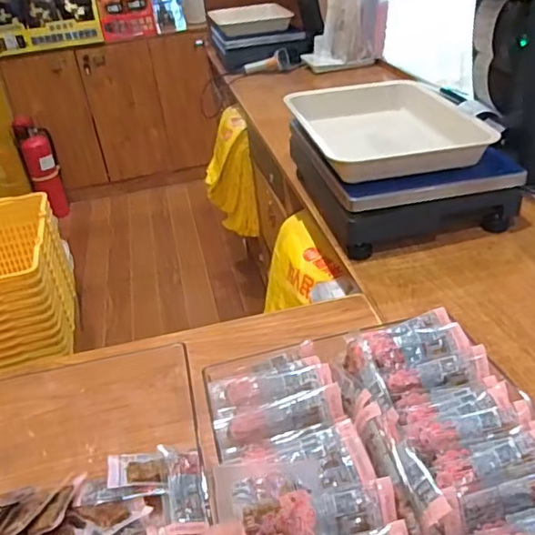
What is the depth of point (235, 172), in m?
1.664
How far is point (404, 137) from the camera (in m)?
0.873
